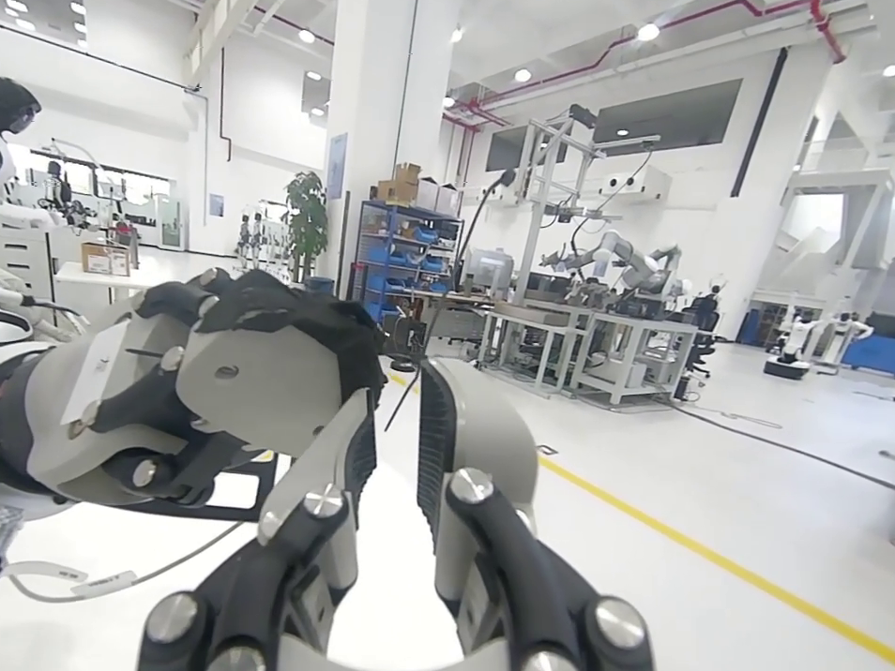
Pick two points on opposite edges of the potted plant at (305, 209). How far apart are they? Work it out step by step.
Physical span ≈ 127.1 cm
Endpoints: (304, 172), (309, 275)
Span in pixels = √((309 - 304)² + (275 - 172)²) = 103 px
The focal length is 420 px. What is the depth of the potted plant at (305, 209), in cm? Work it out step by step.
Depth = focal length × physical span / span in pixels = 420 × 127.1 / 103 = 518.3 cm
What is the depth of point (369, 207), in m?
5.00
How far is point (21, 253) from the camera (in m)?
2.75
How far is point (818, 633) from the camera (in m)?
1.42
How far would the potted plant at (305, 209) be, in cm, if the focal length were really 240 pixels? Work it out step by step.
Depth = focal length × physical span / span in pixels = 240 × 127.1 / 103 = 296.2 cm
